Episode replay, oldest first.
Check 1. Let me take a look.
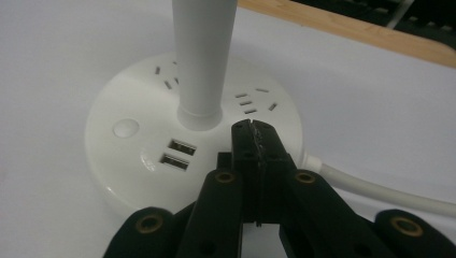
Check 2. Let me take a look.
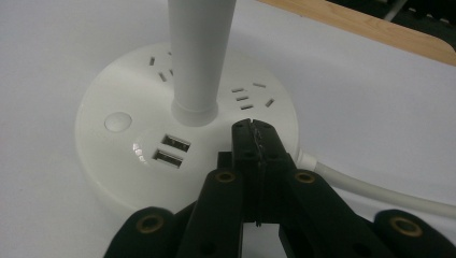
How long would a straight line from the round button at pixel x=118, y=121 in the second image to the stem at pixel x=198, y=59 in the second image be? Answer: 63 millimetres
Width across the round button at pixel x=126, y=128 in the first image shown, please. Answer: 13 millimetres
